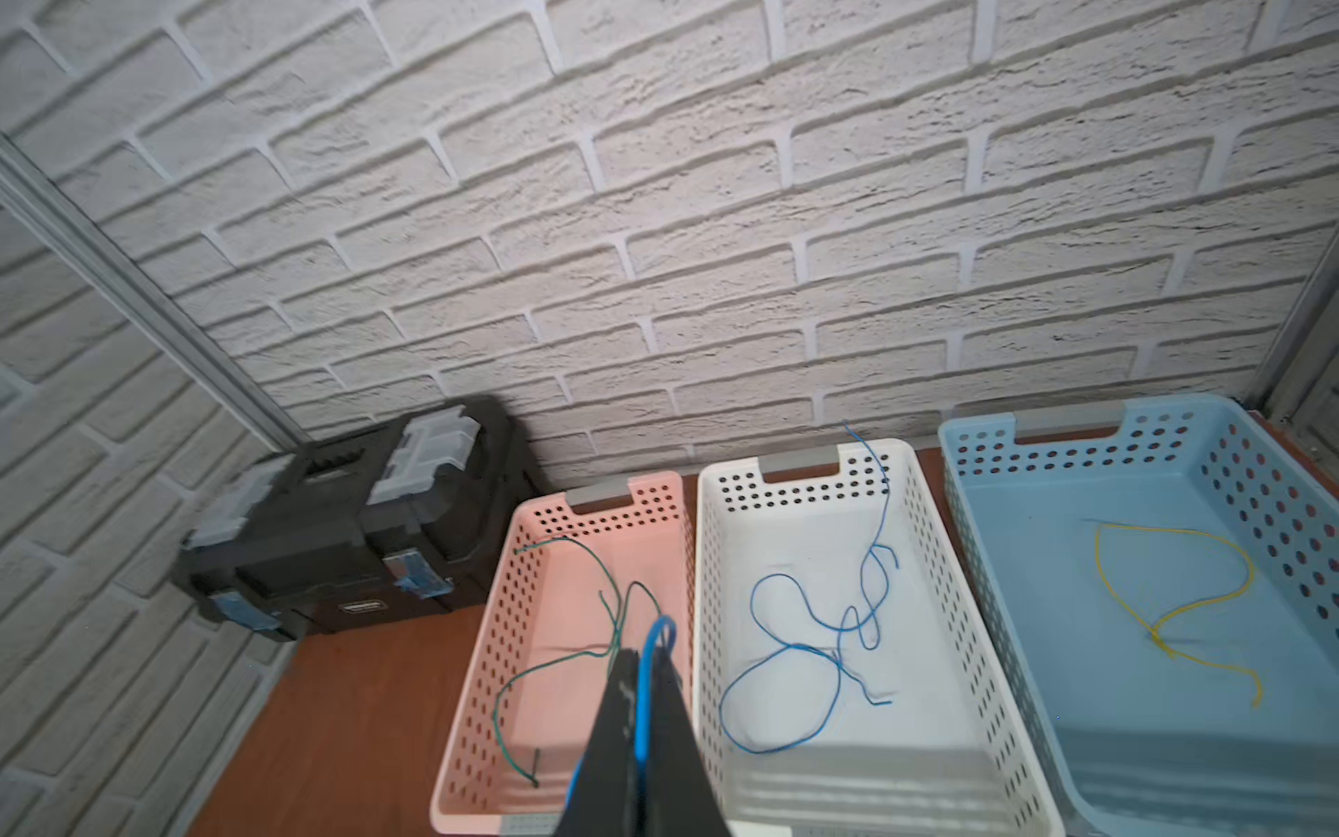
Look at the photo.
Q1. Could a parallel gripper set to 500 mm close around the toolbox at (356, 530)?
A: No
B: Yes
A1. B

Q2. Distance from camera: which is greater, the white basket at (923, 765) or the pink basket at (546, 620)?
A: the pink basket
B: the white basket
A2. A

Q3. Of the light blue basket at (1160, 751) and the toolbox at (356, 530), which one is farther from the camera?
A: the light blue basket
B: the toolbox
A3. B

